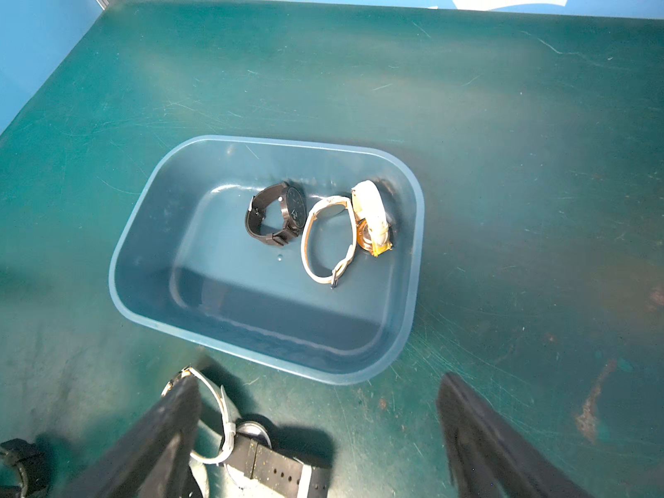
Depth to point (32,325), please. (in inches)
About 11.1 inches.
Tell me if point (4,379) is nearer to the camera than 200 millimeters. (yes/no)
no
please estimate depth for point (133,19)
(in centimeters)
Roughly 46.6 centimeters.
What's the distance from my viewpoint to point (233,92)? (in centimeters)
Roughly 36.6 centimeters.
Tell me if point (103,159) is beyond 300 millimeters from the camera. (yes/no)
yes
